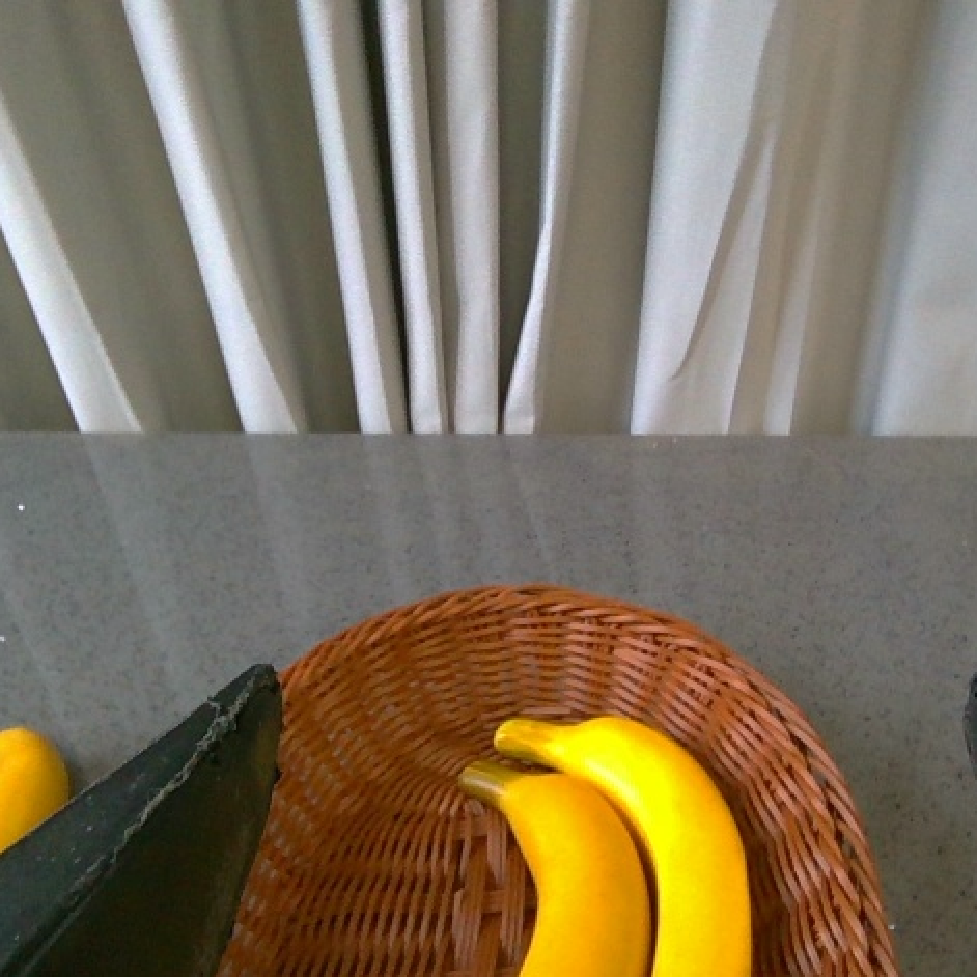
**Alignment to the wicker basket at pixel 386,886, two components please: lateral and vertical. In centimetres, please.**
left: 7.4, down: 21.7

**From what the wrist cam shows, up or down to be dead-on the yellow banana at pixel 590,942?**
down

**The yellow banana at pixel 590,942: still ahead of the fingertips after they advance 5 centimeters in the direction they face? Answer yes or no.**
Yes

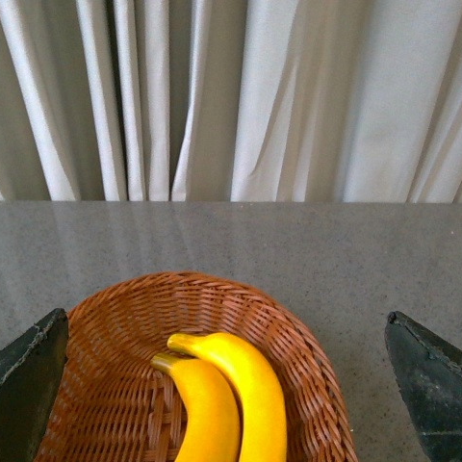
**Alignment to the wicker basket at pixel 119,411, two components please: lateral and vertical. In centimetres, please.**
left: 7.1, down: 21.4

**From what the wrist cam shows, up or down to be dead-on the yellow banana at pixel 211,440?**
down

**The yellow banana at pixel 211,440: still ahead of the fingertips after they advance 11 centimeters in the direction they face? Answer yes or no.**
No

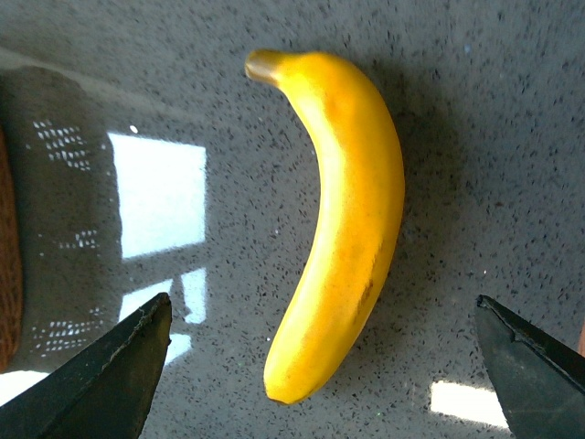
**Alignment to the yellow banana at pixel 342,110, two components please: lateral and vertical. In centimetres, please.**
right: 1.4, up: 3.3

**The wicker basket at pixel 11,269: still ahead of the fingertips after they advance 9 centimeters in the direction they face? Answer yes or no.**
Yes

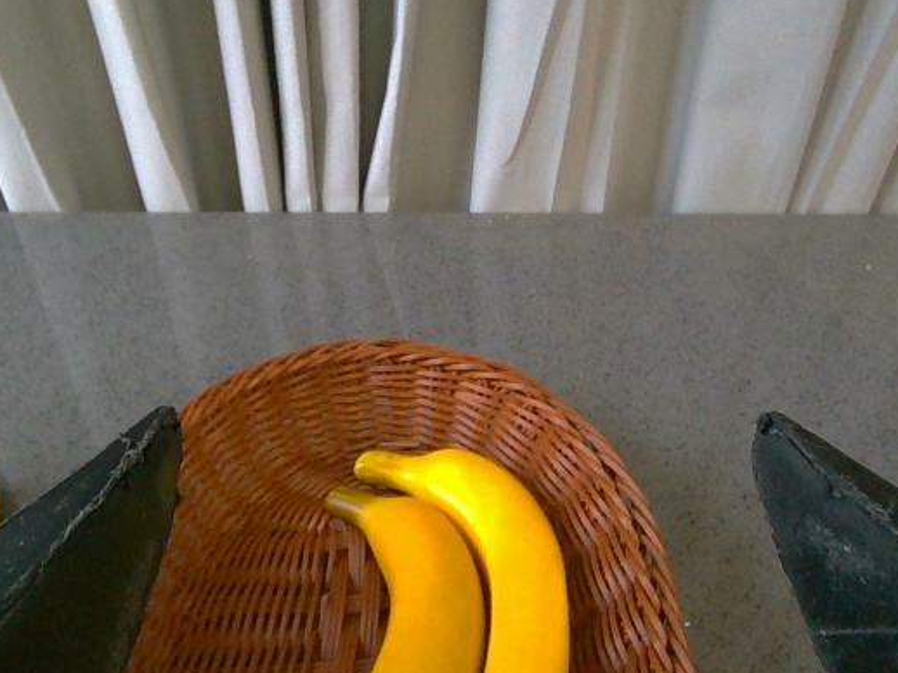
**Alignment to the wicker basket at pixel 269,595, two components please: lateral and vertical. In centimetres, please.**
left: 7.3, down: 21.5

**The wicker basket: still ahead of the fingertips after they advance 5.6 centimeters in the direction they face? Answer yes or no.**
Yes

